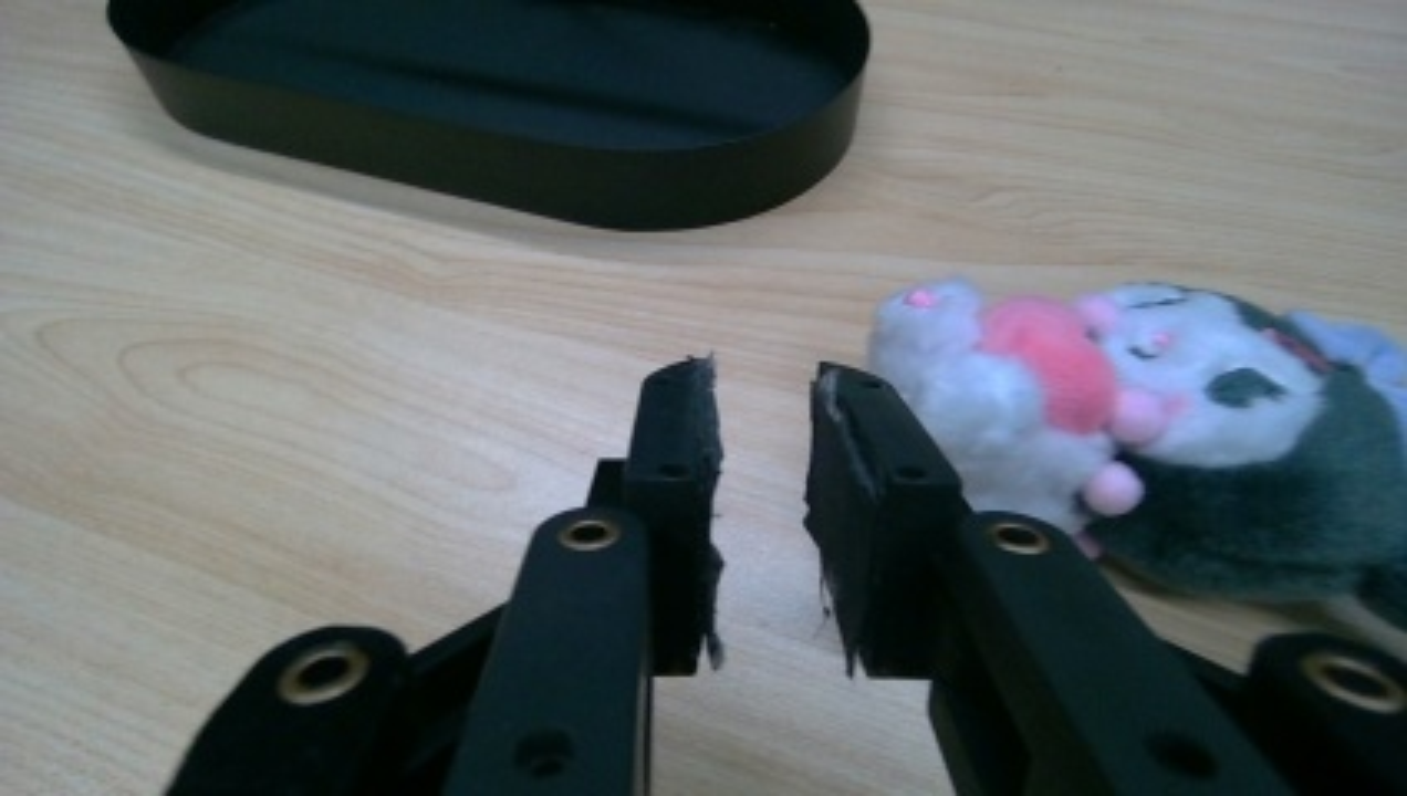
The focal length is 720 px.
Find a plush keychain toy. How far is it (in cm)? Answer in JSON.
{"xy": [1149, 416], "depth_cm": 12.9}
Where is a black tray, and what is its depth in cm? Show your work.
Position in the image: (622, 114)
Endpoints: (170, 114), (854, 114)
Span in the image = 854 - 170 = 684 px
Real span: about 24.8 cm
Distance from the camera = focal length * real span / span in the image = 720 * 24.8 / 684 = 26.1 cm
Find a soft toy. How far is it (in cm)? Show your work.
Position in the image: (1003, 376)
Endpoints: (919, 286), (1114, 511)
Span in the image = sqrt((1114 - 919)^2 + (511 - 286)^2) = 298 px
Real span: about 5.6 cm
Distance from the camera = focal length * real span / span in the image = 720 * 5.6 / 298 = 13.5 cm
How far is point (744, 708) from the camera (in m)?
0.141
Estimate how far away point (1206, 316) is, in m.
0.141
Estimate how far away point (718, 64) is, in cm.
29.4
